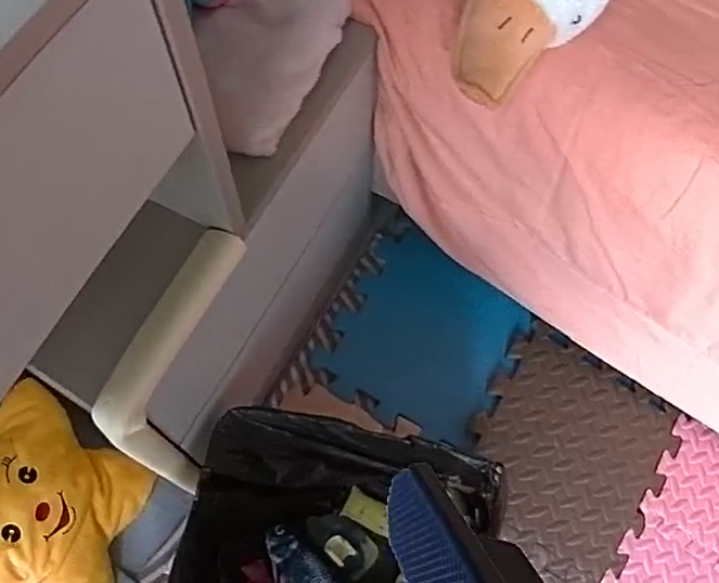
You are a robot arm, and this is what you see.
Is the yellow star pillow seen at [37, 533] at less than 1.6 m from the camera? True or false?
True
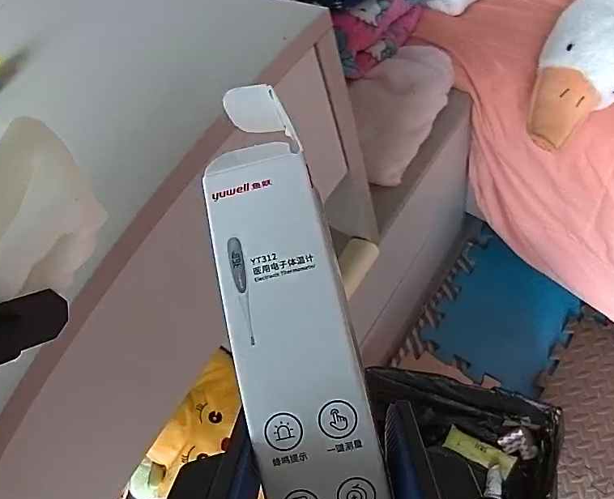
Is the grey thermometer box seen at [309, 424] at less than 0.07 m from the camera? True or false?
False
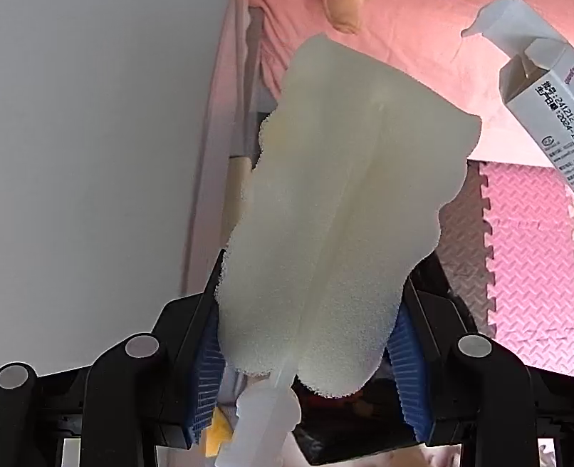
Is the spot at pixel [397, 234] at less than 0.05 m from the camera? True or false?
False
